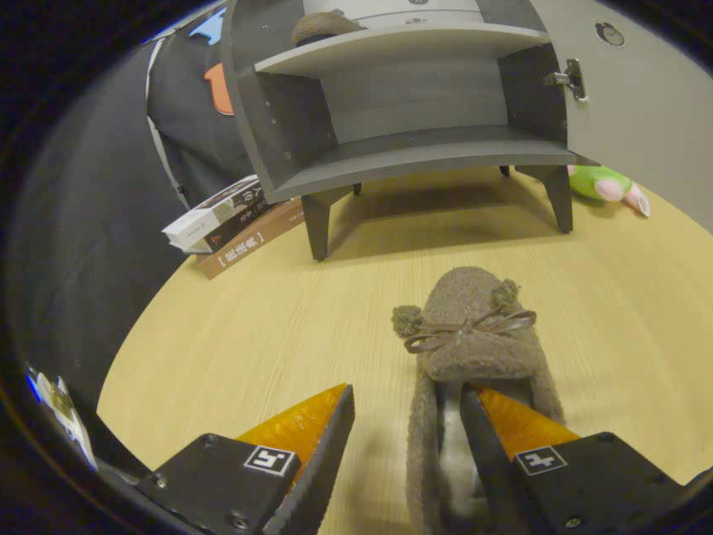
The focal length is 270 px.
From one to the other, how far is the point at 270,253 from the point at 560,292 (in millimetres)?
421

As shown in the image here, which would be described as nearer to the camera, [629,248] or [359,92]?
[629,248]

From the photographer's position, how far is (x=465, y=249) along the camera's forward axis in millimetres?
313

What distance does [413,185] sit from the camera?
1.771 feet

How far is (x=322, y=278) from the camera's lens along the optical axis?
0.341 m

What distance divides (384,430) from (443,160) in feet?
0.879

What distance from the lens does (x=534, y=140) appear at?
0.252 metres

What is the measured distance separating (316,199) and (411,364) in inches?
9.59

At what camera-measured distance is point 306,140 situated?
35.8 centimetres

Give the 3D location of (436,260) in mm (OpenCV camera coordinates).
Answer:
(92, -10, 309)

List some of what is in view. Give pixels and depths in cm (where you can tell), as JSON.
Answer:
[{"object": "slipper", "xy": [465, 354]}, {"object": "grey shoe cabinet", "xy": [405, 104], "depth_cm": 41.5}, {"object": "wooden table", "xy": [639, 329]}]

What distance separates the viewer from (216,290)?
0.408m

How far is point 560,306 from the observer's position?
197 mm

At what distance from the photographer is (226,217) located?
0.434m

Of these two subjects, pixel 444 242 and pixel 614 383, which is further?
pixel 444 242

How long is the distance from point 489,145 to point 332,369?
306 millimetres

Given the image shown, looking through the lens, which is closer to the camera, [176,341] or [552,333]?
[552,333]

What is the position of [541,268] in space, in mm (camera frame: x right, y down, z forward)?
(194, -2, 244)
